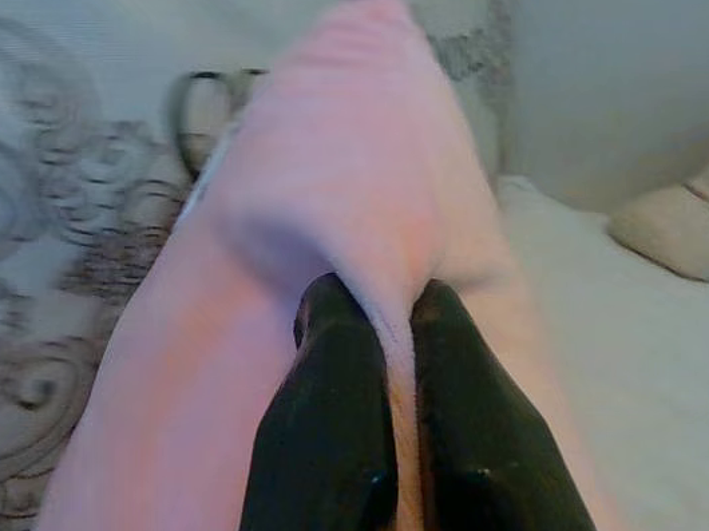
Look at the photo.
Distance of the surface at column 482, row 38 from the lens? Give it in inches. 34.0
From where this photo was taken, how far away is the surface at column 490, row 296? Give it in inches. 4.6
Find the distance between the surface at column 428, row 488 and the camera. Give it in inches. 2.5
